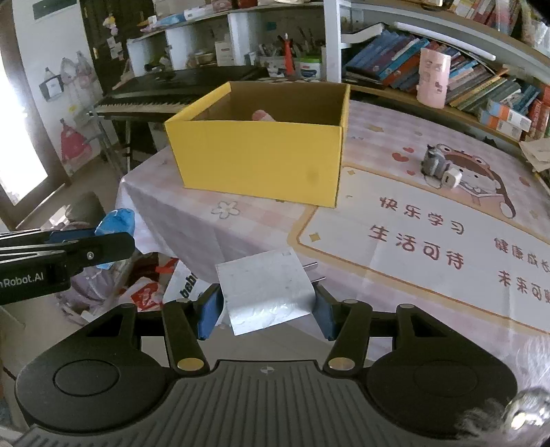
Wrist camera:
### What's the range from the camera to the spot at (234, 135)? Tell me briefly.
Around 29.7 cm.

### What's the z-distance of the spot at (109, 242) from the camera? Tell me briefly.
About 13.1 cm from the camera.

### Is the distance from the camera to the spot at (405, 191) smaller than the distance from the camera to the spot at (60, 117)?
Yep.

